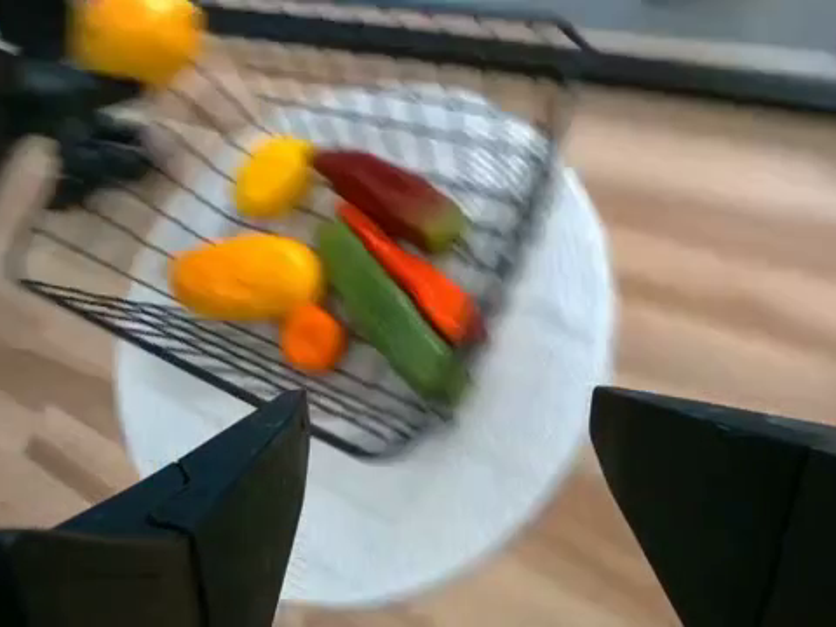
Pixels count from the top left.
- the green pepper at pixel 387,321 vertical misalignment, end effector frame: 2.7 in down
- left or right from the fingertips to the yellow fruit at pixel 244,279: left
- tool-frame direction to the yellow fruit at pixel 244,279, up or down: down
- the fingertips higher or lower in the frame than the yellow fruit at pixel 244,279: lower
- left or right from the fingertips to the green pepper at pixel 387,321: left
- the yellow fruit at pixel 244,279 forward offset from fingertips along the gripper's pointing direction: 9.9 in
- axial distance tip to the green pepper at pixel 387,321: 8.7 in
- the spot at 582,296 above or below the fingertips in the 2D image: above
